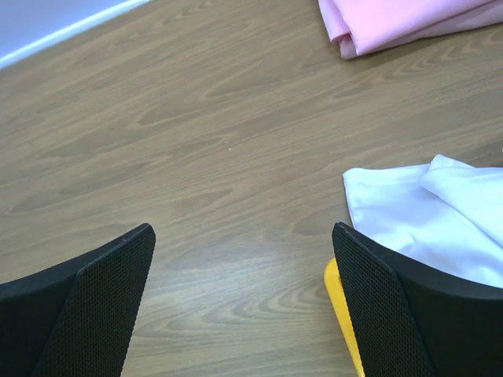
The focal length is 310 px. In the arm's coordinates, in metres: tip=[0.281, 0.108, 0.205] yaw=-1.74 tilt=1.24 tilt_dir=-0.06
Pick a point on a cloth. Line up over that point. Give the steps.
Cloth: pixel (435, 212)
Where the gripper would land: (304, 269)
Gap right in the image ≈ 0.117 m
Gap up in the image ≈ 0.033 m
Image right, in the arm's axes = (cos(yaw), sin(yaw)) = (cos(-1.74), sin(-1.74)) = (-0.168, -0.986)
Image up, in the arm's axes = (-sin(yaw), cos(yaw)) = (0.986, -0.168)
Move = gap right × image right + gap up × image up = 0.117 × (-0.168, -0.986) + 0.033 × (0.986, -0.168) = (0.013, -0.121) m
Target = tip + move = (0.281, 0.108) + (0.013, -0.121) = (0.294, -0.013) m
Length of the move = √(0.013² + (-0.121)²) = 0.122 m
Lined up already (within 0.02 m)? 0.122 ≥ 0.02, so no
